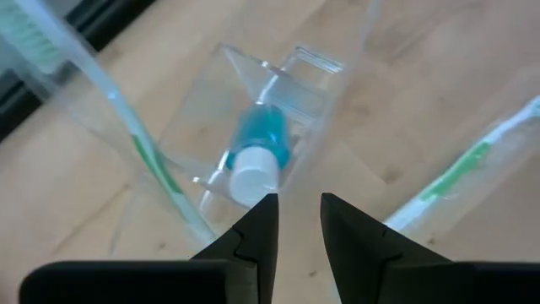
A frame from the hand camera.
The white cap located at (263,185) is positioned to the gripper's left.
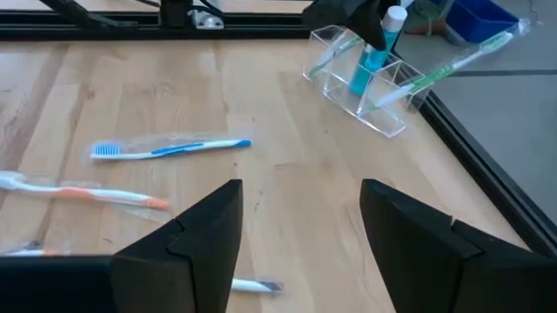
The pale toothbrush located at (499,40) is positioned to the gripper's right.
